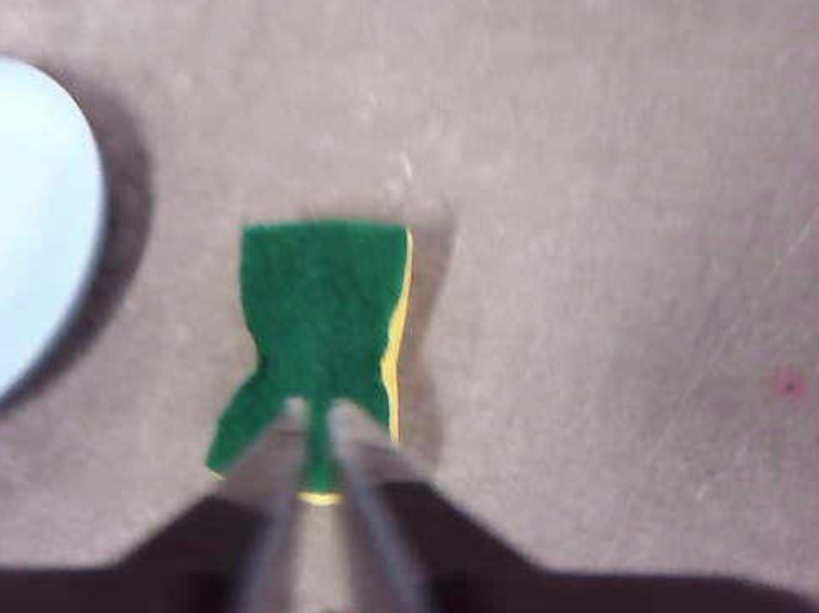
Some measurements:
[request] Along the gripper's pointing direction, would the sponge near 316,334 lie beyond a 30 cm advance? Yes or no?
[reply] No
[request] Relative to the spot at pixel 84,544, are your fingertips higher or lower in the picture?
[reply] Higher
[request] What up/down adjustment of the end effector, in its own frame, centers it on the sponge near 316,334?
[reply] Down: 4.5 cm
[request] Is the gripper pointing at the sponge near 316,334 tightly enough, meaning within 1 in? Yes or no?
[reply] No
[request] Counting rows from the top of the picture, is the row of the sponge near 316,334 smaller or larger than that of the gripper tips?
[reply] Smaller
